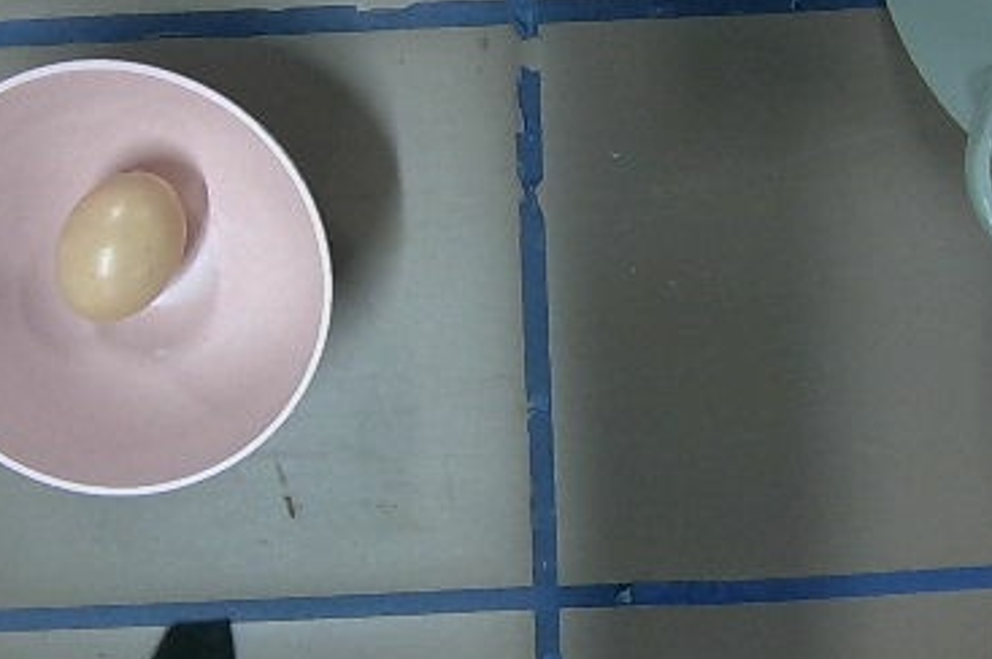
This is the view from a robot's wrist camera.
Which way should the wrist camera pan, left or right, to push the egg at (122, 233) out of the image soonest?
Right
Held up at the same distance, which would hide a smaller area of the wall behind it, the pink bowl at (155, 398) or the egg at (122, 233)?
The egg
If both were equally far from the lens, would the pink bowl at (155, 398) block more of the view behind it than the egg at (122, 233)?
Yes
